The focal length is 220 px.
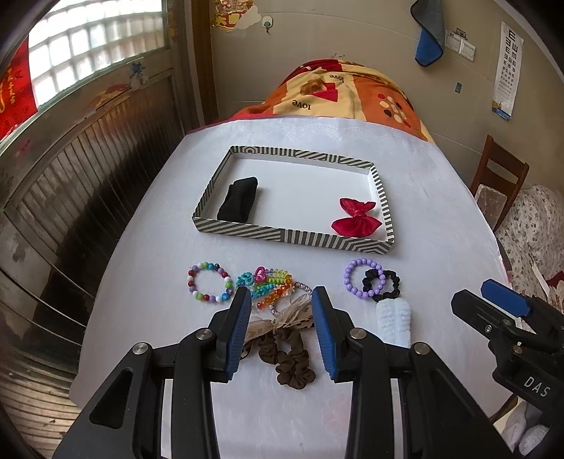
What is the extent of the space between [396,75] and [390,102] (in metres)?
0.200

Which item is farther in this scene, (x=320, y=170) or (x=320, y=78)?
(x=320, y=78)

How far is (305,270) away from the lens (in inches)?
12.60

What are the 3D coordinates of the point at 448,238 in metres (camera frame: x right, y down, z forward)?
(0.363, 0.004, 0.369)

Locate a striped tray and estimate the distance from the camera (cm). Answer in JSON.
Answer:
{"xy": [296, 240], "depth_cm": 33.8}

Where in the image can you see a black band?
[238,199]

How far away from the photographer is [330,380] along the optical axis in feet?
0.736

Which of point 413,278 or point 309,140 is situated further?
point 309,140

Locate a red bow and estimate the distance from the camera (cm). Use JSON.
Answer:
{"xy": [356, 220], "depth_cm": 35.7}

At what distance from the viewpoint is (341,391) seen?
21.5 cm

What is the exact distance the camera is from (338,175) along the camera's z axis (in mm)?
460

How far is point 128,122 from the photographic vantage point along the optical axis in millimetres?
397

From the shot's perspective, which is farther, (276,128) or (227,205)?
(276,128)

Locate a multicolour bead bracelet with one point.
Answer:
(209, 286)

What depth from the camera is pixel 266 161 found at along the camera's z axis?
47.9cm

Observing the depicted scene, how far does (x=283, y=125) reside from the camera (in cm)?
50.9

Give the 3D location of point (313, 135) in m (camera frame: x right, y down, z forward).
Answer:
(0.079, -0.252, 0.496)

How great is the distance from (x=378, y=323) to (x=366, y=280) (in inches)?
2.88

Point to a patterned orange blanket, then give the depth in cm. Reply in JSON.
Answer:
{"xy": [338, 95], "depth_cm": 53.7}

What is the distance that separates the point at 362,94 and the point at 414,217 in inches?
18.51

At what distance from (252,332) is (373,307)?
0.174 meters

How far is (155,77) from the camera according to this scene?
0.417 metres
